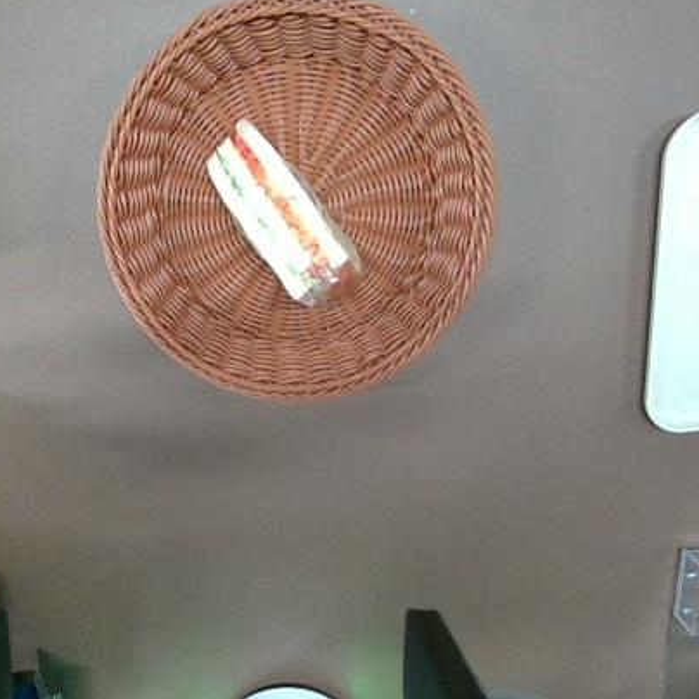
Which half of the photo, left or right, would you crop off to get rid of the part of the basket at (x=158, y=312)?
left
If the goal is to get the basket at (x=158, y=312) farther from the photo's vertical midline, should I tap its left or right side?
right
